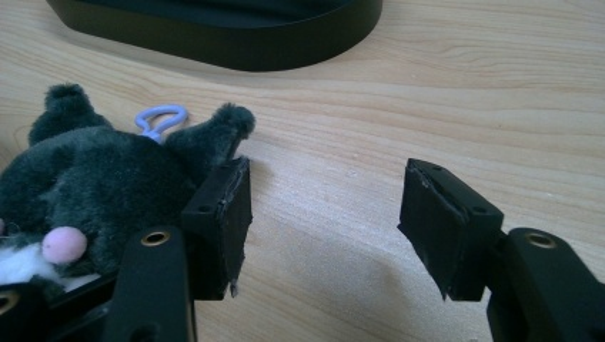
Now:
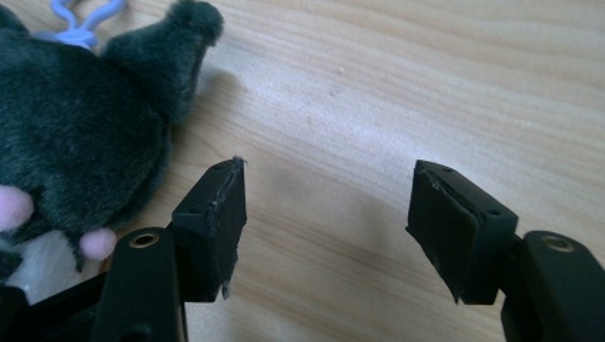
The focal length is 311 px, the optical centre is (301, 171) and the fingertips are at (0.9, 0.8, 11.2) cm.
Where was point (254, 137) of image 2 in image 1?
[277, 213]
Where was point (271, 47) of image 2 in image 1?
[296, 141]
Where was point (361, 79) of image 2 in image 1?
[373, 162]
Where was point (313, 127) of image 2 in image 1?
[330, 203]
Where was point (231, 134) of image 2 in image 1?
[258, 211]
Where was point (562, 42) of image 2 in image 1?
[565, 123]
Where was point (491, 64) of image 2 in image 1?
[497, 145]
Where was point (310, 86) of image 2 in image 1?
[327, 169]
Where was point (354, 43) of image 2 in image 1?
[366, 135]
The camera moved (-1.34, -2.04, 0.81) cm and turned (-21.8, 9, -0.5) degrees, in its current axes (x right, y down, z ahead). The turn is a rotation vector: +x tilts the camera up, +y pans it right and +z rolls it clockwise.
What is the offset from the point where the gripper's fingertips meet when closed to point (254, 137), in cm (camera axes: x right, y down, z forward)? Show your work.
Same point in image 1: (277, 213)
Lens distortion: small
With the camera's turn undone = (277, 213) rotated by (21.8, -9, 0.5) degrees = (225, 92)
Shift in y = 92 - 137 = -45 px
Pixels from centre = 92 - 171 = -79 px
Depth = (focal length * move down - pixels from centre * move ahead) / shift = (311 * (-2.04) - (-79) * 0.81) / (-45) = (-634.44 - (-63.99)) / (-45) = -570.45 / (-45) = 12.7 cm
Right of the camera = (x - centre x) * depth / focal length = (254 - 301) * 12.7 / 311 = -1.9 cm
Down from the camera = (y - centre y) * depth / focal length = (137 - 171) * 12.7 / 311 = -1.4 cm
Offset = (right, down, depth) - fingertips = (-1.9, -1.4, 12.7) - (0.9, 0.8, 11.2) = (-2.8, -2.2, 1.5) cm
Between the fingers? no
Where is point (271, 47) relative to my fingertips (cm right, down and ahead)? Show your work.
Same point in image 1: (296, 141)
Lens distortion: small
With the camera's turn undone = (296, 141) rotated by (21.8, -9, 0.5) degrees = (243, 8)
Shift in y = 8 - 47 = -39 px
Pixels from centre = 8 - 171 = -163 px
Depth = (focal length * move down - pixels from centre * move ahead) / shift = (311 * (-2.04) - (-163) * 0.81) / (-39) = (-634.44 - (-132.03)) / (-39) = -502.41 / (-39) = 12.9 cm
Right of the camera = (x - centre x) * depth / focal length = (271 - 301) * 12.9 / 311 = -1.2 cm
Down from the camera = (y - centre y) * depth / focal length = (47 - 171) * 12.9 / 311 = -5.1 cm
Offset = (right, down, depth) - fingertips = (-1.2, -5.1, 12.9) - (0.9, 0.8, 11.2) = (-2.1, -5.9, 1.7) cm
Between the fingers? no
